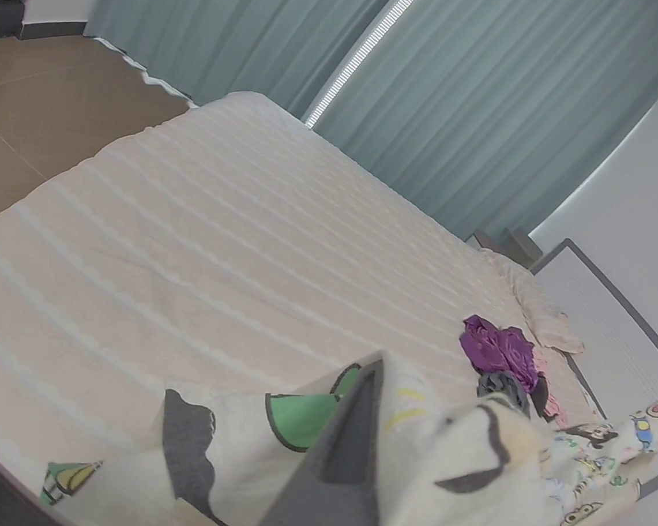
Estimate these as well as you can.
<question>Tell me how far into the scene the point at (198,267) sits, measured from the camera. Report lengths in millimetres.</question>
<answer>approx. 473 mm</answer>
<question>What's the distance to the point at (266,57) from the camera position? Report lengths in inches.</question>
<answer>approx. 53.9 in</answer>
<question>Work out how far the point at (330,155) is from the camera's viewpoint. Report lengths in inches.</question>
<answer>approx. 47.6 in</answer>
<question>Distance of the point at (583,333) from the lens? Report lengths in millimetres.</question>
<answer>approx. 1235 mm</answer>
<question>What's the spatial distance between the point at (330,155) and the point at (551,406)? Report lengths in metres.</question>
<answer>approx. 1.241 m</answer>
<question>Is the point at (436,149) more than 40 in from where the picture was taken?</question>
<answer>yes</answer>
